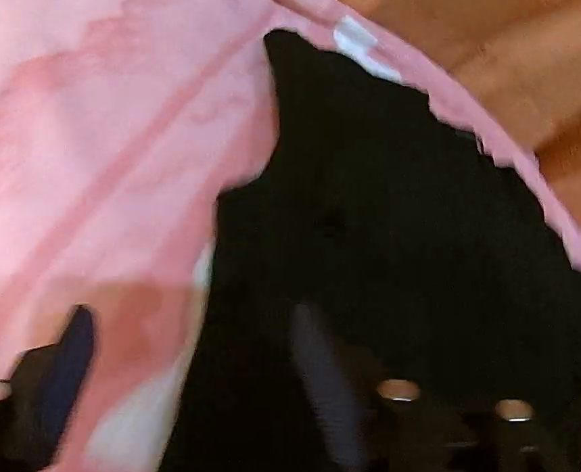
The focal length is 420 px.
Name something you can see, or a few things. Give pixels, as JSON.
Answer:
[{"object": "small black garment", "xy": [384, 222]}]

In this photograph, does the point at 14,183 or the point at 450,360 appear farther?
the point at 450,360

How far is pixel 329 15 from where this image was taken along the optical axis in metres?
0.36

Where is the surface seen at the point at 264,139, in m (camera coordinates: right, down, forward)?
(-0.015, -0.061, 0.261)

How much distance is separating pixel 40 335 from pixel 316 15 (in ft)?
1.15

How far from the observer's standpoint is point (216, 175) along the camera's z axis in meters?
0.23

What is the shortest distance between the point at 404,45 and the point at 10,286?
1.285 ft

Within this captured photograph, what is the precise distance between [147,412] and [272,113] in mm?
205

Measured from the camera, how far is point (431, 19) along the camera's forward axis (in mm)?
338

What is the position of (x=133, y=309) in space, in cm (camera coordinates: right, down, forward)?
(-6.7, 3.3, 16.8)

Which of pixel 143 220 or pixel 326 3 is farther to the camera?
pixel 326 3

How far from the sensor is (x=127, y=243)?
18.0 centimetres

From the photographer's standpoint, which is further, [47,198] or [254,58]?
[254,58]

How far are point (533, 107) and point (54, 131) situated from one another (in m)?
0.46

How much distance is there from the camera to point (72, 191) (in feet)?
0.57

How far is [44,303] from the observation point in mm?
146

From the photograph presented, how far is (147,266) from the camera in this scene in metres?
0.18

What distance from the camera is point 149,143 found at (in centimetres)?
21.0
